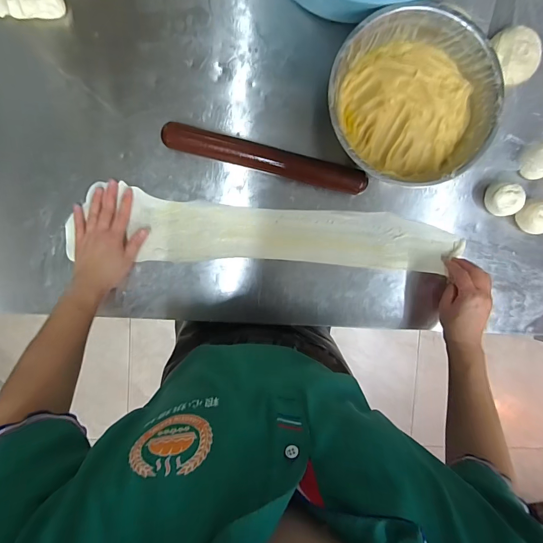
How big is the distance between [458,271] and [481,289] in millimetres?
42

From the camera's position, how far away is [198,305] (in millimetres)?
585

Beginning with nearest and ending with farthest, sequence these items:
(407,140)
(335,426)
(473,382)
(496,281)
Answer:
(335,426)
(473,382)
(407,140)
(496,281)

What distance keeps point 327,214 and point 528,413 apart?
62.07 inches

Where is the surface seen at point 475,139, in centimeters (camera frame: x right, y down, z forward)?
(31.0, -20.1, 53.3)

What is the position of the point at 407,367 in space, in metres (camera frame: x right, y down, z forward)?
(0.582, 0.412, 1.499)

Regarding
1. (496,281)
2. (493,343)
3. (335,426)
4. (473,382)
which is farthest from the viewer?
(493,343)

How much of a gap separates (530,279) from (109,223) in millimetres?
707

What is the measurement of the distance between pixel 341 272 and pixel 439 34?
38.6 centimetres

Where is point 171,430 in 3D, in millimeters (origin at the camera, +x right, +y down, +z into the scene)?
(-71, 114, 250)

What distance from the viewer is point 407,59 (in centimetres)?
53.6

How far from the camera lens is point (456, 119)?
0.543 meters

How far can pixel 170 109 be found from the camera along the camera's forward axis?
22.06 inches

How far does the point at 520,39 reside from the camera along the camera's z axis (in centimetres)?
55.6

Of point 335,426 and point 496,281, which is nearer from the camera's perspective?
point 335,426

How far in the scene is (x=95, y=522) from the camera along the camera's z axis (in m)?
0.196

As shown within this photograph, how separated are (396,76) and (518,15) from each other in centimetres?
23.9

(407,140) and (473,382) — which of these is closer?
(473,382)

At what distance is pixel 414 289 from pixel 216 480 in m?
0.485

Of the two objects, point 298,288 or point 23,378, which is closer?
point 23,378

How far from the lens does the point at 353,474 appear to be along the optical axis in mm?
243

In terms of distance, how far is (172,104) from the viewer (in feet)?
1.838

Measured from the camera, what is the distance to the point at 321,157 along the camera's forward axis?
591 mm
